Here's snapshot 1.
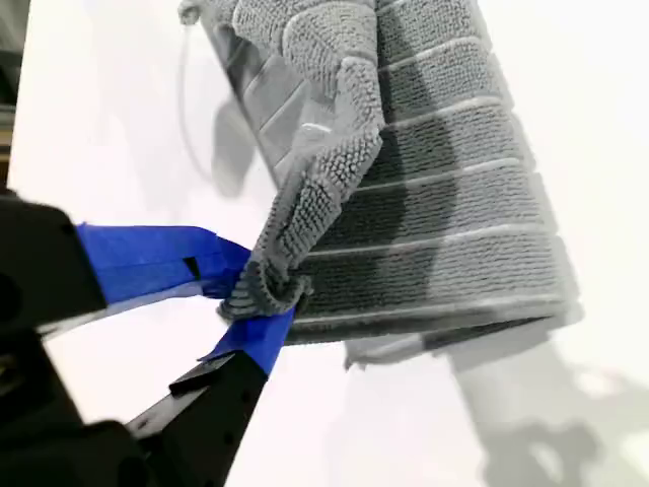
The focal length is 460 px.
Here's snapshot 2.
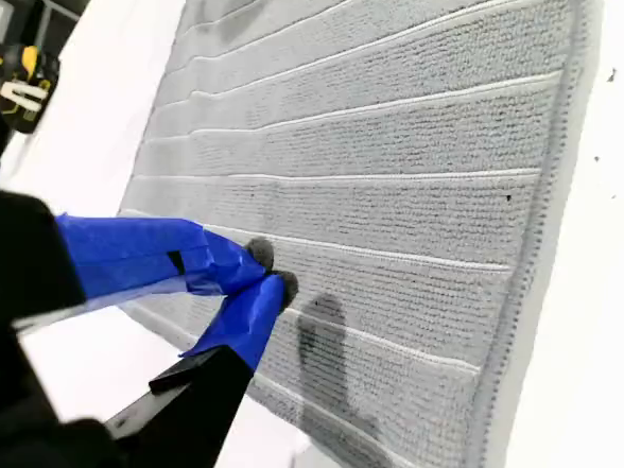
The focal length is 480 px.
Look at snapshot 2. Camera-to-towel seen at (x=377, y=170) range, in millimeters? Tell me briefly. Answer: Maybe 150 mm.
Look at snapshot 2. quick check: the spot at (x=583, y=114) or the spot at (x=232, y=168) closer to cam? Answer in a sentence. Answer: The spot at (x=583, y=114) is closer.
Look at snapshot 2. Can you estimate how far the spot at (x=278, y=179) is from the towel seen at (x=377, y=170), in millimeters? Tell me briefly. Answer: Best guess: 50 mm.
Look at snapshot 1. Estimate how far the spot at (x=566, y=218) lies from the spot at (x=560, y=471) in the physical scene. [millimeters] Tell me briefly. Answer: 102 mm or so.
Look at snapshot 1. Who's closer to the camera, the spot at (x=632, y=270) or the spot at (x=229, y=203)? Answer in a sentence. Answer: I'd say the spot at (x=632, y=270).
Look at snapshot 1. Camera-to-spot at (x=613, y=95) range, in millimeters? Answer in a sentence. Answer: Its depth is about 164 mm.
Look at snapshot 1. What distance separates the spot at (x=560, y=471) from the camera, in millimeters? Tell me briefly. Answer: Estimated at 186 mm.
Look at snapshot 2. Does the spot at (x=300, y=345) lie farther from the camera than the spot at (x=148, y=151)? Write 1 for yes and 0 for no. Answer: 0
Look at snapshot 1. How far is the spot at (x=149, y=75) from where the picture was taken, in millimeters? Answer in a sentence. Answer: The depth is 390 mm.
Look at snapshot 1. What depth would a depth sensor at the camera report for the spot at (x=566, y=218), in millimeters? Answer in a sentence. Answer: Its depth is about 181 mm.
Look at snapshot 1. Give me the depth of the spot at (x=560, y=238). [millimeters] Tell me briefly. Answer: About 184 mm from the camera.
